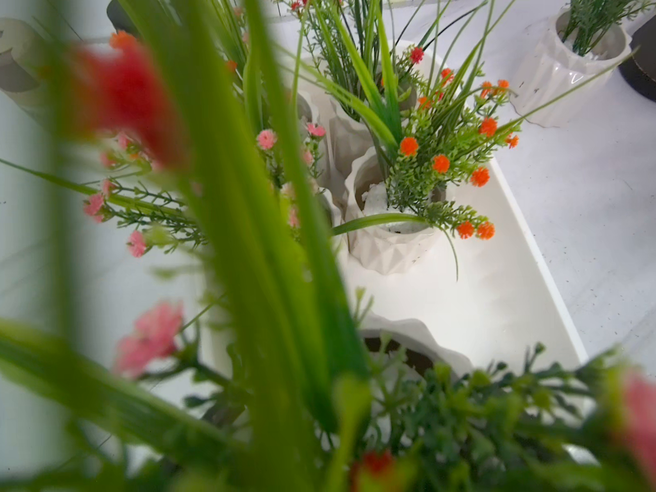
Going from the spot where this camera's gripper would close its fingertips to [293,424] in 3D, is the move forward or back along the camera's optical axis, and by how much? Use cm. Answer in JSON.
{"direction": "back", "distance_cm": 4.7}

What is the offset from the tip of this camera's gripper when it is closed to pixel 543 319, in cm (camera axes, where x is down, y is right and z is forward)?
(0.1, 15.0, 9.4)

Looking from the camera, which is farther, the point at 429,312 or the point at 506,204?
the point at 429,312

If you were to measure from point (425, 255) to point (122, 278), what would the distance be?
0.285 metres

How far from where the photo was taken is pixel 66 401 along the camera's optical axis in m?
0.060

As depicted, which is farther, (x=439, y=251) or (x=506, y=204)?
(x=439, y=251)

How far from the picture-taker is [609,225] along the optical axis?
10.49 inches

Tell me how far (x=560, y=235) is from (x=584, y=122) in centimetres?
15.8

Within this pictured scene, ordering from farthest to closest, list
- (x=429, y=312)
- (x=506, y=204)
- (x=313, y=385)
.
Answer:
1. (x=429, y=312)
2. (x=506, y=204)
3. (x=313, y=385)

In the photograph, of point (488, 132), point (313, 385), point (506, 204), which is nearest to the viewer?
point (313, 385)

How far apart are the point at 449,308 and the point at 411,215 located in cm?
12.8

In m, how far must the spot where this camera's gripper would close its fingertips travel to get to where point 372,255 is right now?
0.154

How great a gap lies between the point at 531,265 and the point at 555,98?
21.0cm

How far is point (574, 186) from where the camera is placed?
0.282 metres

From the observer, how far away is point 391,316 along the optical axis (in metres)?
0.246

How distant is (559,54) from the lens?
0.251 meters

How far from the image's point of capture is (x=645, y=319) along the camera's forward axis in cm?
23.5

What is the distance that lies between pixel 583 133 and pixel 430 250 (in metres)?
0.252

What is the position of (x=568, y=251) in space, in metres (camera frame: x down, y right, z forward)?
(0.005, 0.251, 0.260)

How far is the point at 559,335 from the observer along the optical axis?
17.8 centimetres

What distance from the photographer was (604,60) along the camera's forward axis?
239mm

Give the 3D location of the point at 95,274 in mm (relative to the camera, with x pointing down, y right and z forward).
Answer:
(25, -211, 280)

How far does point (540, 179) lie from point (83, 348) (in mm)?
472

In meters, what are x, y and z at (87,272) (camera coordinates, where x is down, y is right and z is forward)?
(0.023, -0.219, 0.282)

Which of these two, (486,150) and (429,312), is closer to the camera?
(486,150)

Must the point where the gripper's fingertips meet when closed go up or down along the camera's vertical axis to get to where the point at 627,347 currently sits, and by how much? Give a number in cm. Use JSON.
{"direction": "down", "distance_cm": 3.9}

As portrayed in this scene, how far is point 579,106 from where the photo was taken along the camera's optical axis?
0.917 ft
